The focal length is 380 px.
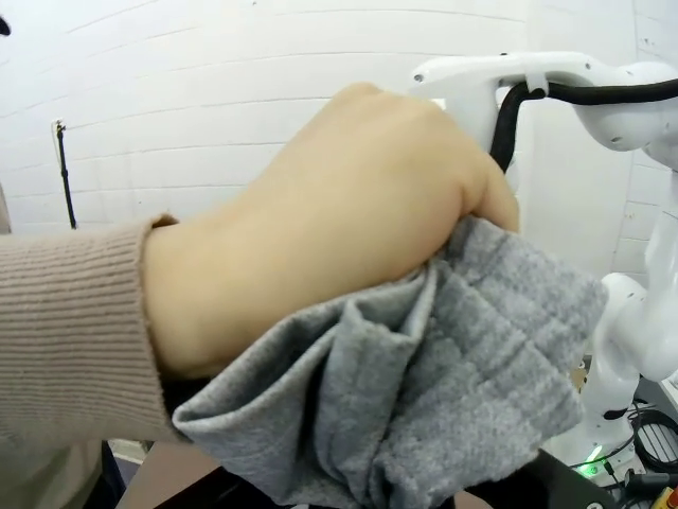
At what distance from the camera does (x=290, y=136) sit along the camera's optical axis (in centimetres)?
165.3

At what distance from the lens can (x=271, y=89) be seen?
5.209ft

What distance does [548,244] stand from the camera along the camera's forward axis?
159.2 centimetres

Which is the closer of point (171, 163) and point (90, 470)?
point (90, 470)

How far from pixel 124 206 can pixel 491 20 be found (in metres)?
2.05

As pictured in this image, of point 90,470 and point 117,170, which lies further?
point 117,170

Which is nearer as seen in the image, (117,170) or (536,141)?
(536,141)

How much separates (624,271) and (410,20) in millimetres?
1612

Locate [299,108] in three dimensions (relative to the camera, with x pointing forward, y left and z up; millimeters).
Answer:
(1610, 168, 668)

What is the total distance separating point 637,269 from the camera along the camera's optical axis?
1571 millimetres

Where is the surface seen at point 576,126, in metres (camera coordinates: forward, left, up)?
(1.385, -1.054, 0.582)

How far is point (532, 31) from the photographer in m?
1.31

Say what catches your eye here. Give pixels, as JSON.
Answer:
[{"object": "fabric", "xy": [444, 393]}]

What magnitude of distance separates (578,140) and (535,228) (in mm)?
456

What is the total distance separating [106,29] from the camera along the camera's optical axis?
148.5 cm

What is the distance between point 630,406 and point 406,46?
1581mm

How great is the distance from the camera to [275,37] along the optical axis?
1499 millimetres

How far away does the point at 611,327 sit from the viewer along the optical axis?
54.1cm
